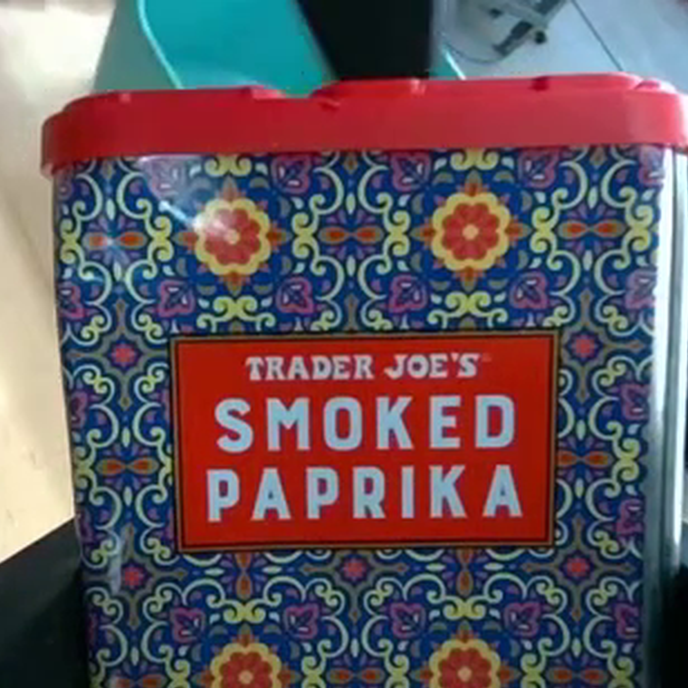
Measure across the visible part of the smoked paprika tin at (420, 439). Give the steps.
True span ≈ 6.2 cm
Edges: (72, 442), (682, 438)
Span in the image = √((682 − 72)² + (442 − 438)²) = 610 px
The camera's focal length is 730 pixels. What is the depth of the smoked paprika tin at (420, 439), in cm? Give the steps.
Depth = focal length × true span ÷ span in the image = 730 × 6.2 ÷ 610 = 7.4 cm
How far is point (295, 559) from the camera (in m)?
0.073
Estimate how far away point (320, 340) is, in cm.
7.1
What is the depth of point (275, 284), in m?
0.071
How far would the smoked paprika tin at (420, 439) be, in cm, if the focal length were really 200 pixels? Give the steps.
Depth = focal length × true span ÷ span in the image = 200 × 6.2 ÷ 610 = 2.0 cm
